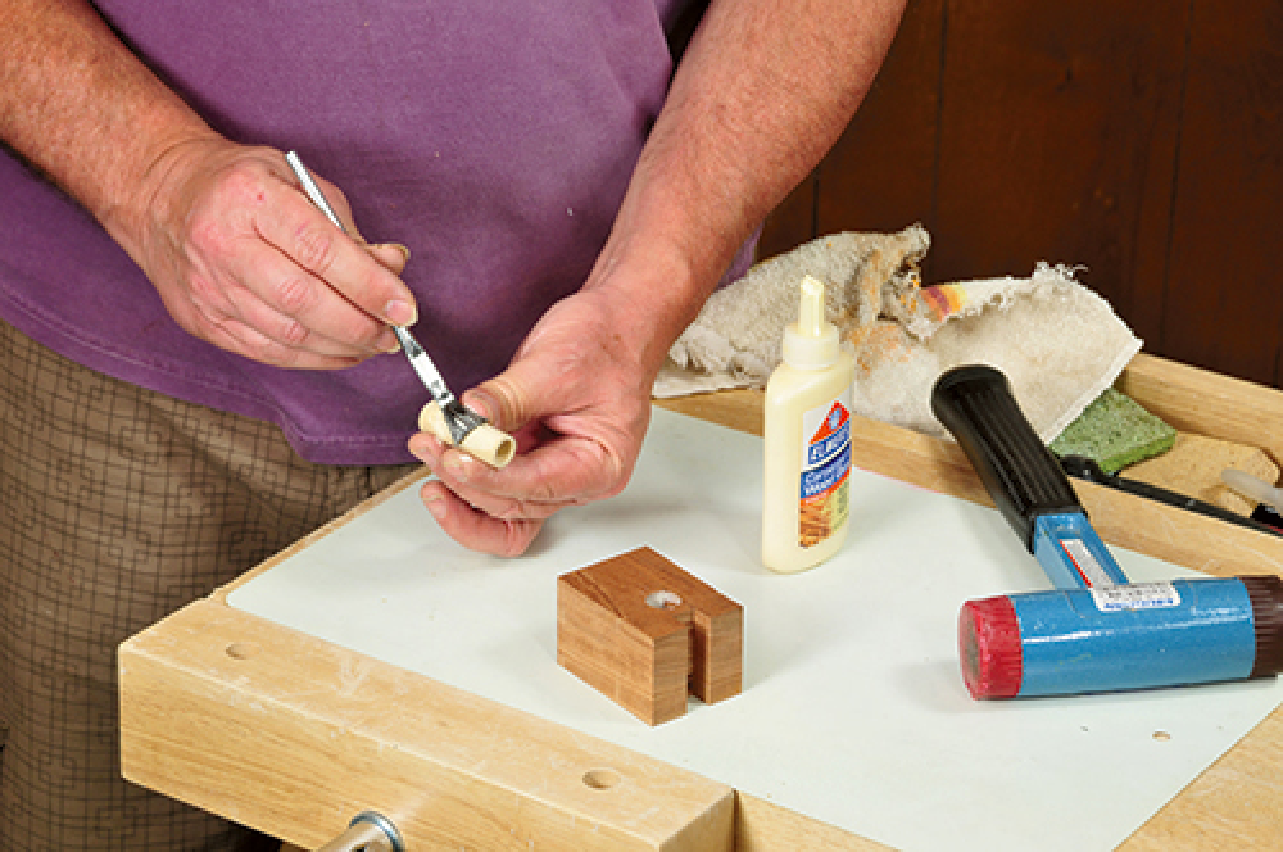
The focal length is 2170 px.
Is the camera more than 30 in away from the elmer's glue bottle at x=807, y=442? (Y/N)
Y
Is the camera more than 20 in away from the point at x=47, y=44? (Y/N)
Y
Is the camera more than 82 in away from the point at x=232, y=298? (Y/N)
N
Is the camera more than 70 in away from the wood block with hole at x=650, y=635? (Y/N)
N
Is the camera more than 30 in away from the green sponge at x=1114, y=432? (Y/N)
Y
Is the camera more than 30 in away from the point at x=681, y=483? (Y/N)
Y
